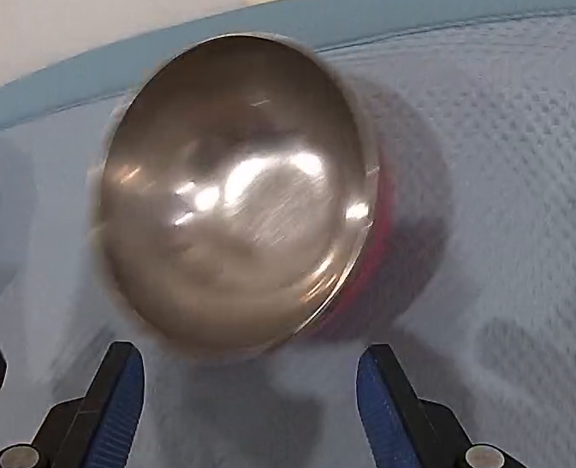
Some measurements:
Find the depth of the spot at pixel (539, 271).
approx. 19.5 centimeters
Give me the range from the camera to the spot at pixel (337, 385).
approx. 22.0 centimeters
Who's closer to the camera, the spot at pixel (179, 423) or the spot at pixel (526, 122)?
the spot at pixel (526, 122)
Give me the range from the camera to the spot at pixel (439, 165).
approx. 21.7 centimeters
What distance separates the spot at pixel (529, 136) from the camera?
approx. 20.3 centimeters
